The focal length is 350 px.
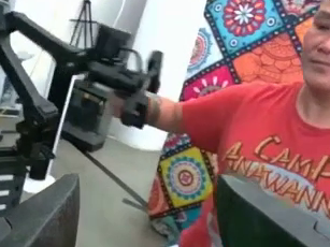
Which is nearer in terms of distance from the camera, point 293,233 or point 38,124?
point 293,233

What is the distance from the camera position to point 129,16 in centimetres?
347.4

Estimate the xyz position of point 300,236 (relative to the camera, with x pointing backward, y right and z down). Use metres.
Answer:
(-0.070, 0.026, 0.022)

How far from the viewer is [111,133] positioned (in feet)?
12.084

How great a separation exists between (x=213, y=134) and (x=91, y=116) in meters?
2.603

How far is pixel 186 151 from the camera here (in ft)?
6.972

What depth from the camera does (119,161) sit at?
10.759 ft

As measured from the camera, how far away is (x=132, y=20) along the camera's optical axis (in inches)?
136.70

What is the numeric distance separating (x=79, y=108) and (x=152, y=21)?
1.094 metres

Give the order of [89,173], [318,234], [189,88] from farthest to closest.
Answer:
1. [89,173]
2. [189,88]
3. [318,234]

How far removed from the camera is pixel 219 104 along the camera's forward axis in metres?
0.827

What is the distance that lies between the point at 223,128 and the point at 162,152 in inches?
55.94

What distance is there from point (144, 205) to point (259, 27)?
5.044ft

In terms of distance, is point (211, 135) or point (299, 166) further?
point (211, 135)

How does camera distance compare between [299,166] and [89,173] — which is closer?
[299,166]

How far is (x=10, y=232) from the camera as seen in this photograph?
6.5 cm

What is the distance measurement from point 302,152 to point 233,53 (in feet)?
4.315

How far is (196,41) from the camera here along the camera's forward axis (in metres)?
2.039

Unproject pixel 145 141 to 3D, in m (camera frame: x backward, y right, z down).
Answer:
(-3.642, -0.212, 0.185)

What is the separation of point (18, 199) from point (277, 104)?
0.666 meters

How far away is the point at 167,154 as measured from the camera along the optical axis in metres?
2.206

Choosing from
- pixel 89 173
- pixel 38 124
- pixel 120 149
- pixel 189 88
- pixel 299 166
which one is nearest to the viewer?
pixel 299 166

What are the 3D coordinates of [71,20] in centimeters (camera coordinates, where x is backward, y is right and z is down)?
(-352.0, -96.8, -106.0)
